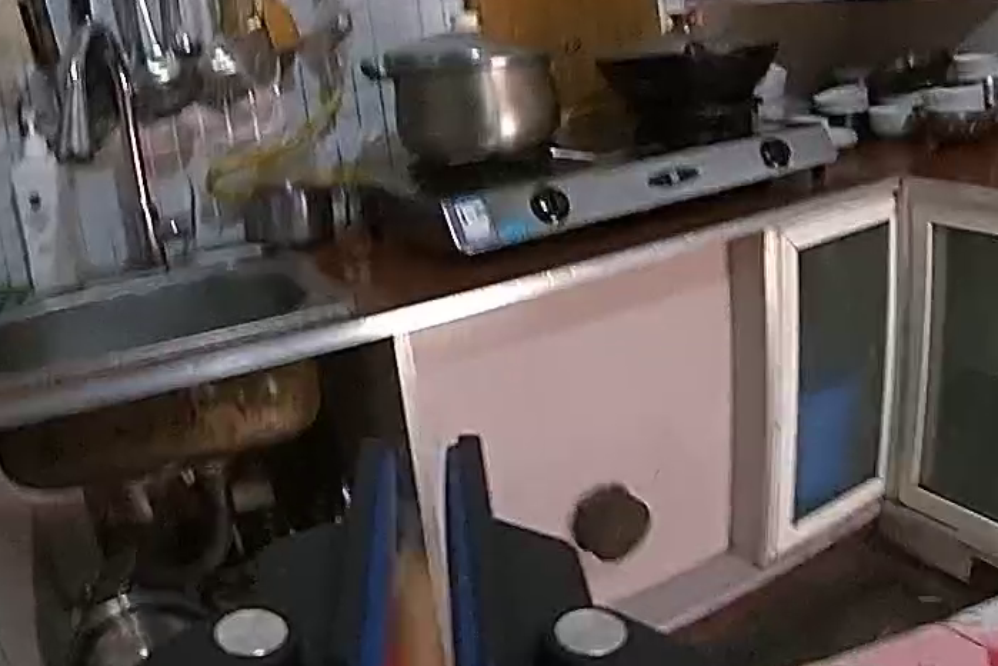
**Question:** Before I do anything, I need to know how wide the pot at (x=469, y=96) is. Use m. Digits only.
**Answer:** 0.236

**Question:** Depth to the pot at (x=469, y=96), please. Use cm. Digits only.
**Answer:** 121.4

